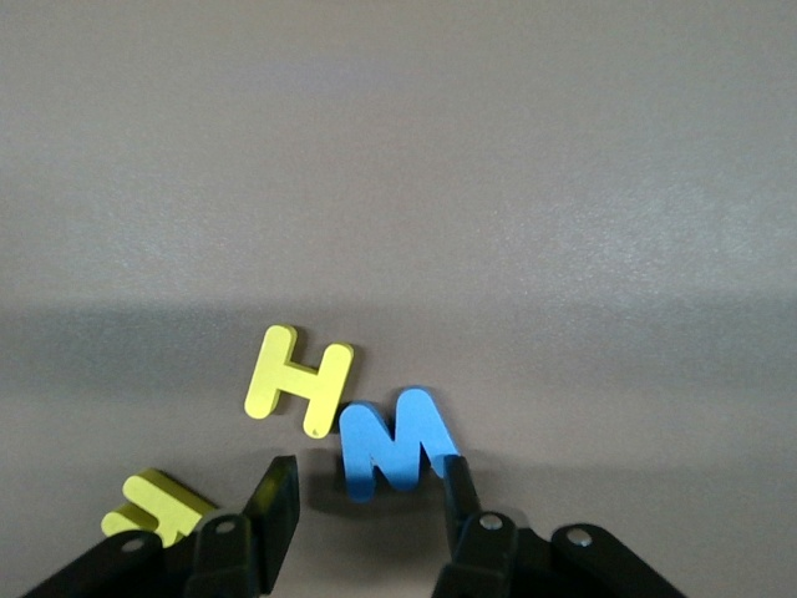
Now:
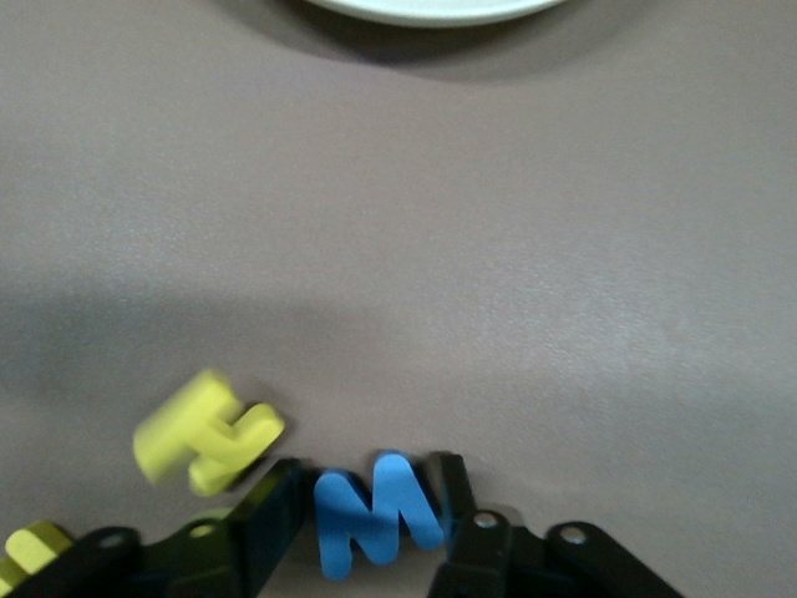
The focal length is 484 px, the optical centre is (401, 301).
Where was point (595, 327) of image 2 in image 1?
[625, 200]
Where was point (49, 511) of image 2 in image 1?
[151, 460]
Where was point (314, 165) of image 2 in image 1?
[317, 99]
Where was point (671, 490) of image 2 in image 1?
[731, 348]
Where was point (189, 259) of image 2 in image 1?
[222, 214]
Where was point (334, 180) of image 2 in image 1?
[339, 110]
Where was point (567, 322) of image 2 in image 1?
[594, 201]
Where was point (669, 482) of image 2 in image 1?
[727, 341]
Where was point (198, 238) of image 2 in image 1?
[225, 193]
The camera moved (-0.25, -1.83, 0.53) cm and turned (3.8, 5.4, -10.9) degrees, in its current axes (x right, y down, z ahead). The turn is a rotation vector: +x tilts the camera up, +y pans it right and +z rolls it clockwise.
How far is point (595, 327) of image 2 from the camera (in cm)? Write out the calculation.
Match in image 1: (625, 200)
Lens distortion: small
Without the rotation = (625, 200) rotated by (-3.8, -5.4, 10.9) degrees = (582, 274)
Disparity in y = 274 - 327 = -53 px
Pixels from centre = 274 - 301 = -27 px
Depth = (focal length * move down - pixels from centre * move ahead) / disparity = (484 * (-1.83) - (-27) * 0.53) / (-53) = (-885.72 - (-14.31)) / (-53) = -871.41 / (-53) = 16.4 cm
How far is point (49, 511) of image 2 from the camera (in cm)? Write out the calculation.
Match in image 1: (151, 460)
Lens distortion: small
Without the rotation = (151, 460) rotated by (-3.8, -5.4, 10.9) degrees = (52, 448)
Disparity in y = 448 - 511 = -63 px
Pixels from centre = 448 - 301 = 147 px
Depth = (focal length * move down - pixels from centre * move ahead) / disparity = (484 * (-1.83) - 147 * 0.53) / (-63) = (-885.72 - 77.91) / (-63) = -963.63 / (-63) = 15.3 cm
